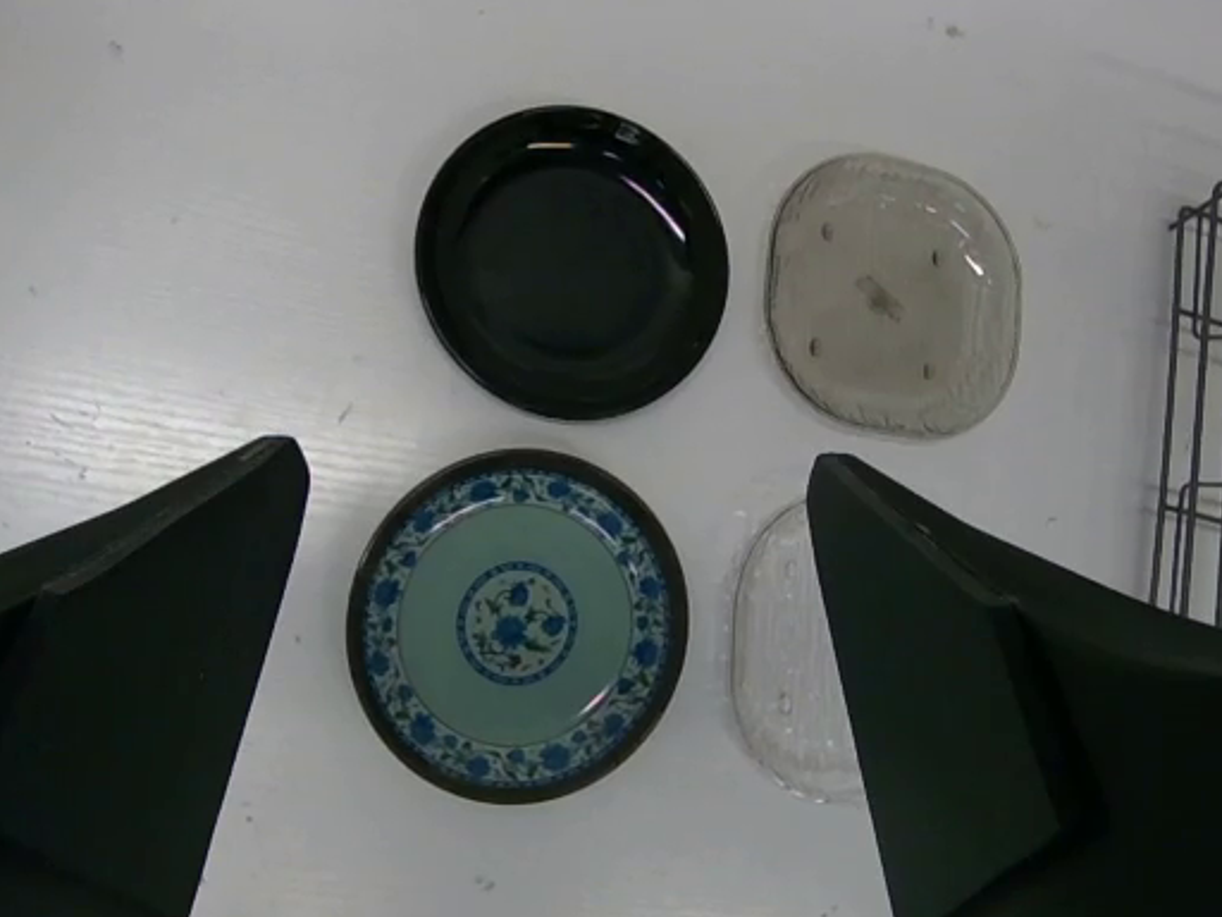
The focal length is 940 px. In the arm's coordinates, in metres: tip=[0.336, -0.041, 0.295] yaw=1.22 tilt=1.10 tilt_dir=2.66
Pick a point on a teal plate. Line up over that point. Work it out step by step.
Teal plate: pixel (519, 614)
Going straight down, the gripper lands at: (418, 518)
Gap right in the picture: about 0.046 m
Gap up in the picture: about -0.042 m
Picture right, in the arm's axes = (cos(yaw), sin(yaw)) = (cos(1.22), sin(1.22)) = (0.344, 0.939)
Picture up, in the arm's axes = (-sin(yaw), cos(yaw)) = (-0.939, 0.344)
Move = gap right * picture right + gap up * picture up = 0.046 * (0.344, 0.939) + (-0.042) * (-0.939, 0.344) = (0.055, 0.029) m
Goal = tip + move = (0.336, -0.041) + (0.055, 0.029) = (0.391, -0.012) m
Distance to move = sqrt(0.055^2 + 0.029^2) = 0.062 m
Lined up already (within 0.02 m)? 0.062 >= 0.02, so no
